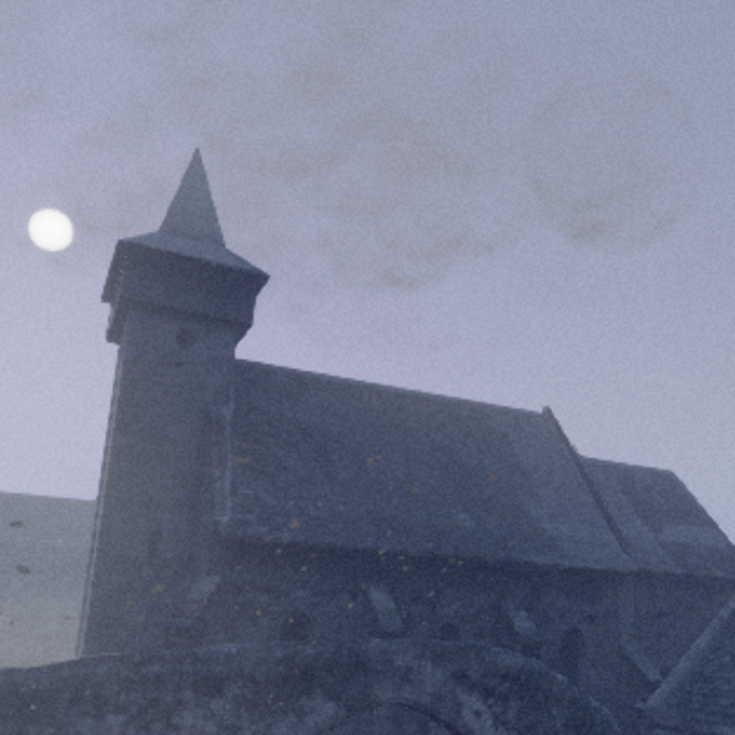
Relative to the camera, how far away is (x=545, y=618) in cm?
2143

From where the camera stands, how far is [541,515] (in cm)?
2358

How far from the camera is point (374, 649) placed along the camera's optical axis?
585 inches

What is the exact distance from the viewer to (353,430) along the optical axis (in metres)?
23.7

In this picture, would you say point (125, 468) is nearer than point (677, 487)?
Yes

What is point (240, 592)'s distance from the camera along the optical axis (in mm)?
18333

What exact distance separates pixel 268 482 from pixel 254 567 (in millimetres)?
2593

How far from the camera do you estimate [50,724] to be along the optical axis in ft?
41.9

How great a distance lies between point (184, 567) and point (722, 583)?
18092 mm

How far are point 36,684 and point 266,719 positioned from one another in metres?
4.12

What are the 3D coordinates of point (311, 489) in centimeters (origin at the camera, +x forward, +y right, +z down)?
(2081, -152, 353)

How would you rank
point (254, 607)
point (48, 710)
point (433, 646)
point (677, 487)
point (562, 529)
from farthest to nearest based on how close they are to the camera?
point (677, 487) > point (562, 529) > point (254, 607) > point (433, 646) > point (48, 710)

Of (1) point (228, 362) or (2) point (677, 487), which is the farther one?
(2) point (677, 487)

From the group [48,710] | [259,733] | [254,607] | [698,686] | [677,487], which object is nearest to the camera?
[48,710]

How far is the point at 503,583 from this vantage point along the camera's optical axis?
69.7 ft

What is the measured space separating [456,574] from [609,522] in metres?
6.69

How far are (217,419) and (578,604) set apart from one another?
12.2 meters

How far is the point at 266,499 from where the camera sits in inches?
784

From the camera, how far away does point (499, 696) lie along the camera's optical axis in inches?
603

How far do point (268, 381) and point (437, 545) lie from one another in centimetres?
776

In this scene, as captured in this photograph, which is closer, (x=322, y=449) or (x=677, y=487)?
(x=322, y=449)

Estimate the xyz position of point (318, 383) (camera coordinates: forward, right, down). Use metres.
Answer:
(25.14, -1.57, 0.72)

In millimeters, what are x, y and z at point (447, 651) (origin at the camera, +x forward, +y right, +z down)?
(15317, 1715, 6098)
